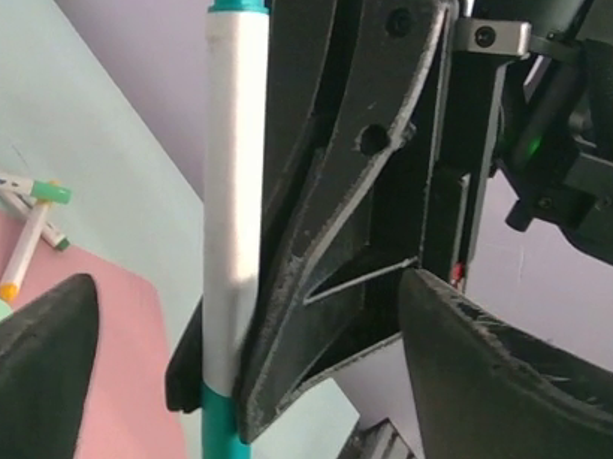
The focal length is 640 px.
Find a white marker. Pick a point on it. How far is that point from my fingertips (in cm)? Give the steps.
Where the fingertips would meet: at (249, 286), depth: about 14.9 cm
White marker: at (236, 27), depth: about 12.9 cm
Ahead = object depth - fingertip depth = 12.9 - 14.9 = -2.0 cm
Right of the fingertips: about -0.2 cm
Down from the fingertips: about -5.4 cm
Total distance = sqrt(ahead^2 + right^2 + down^2) = sqrt((-2.0)^2 + (-0.2)^2 + (-5.4)^2) = 5.8 cm
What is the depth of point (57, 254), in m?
0.503
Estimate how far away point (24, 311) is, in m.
0.117
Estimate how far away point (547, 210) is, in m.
0.261
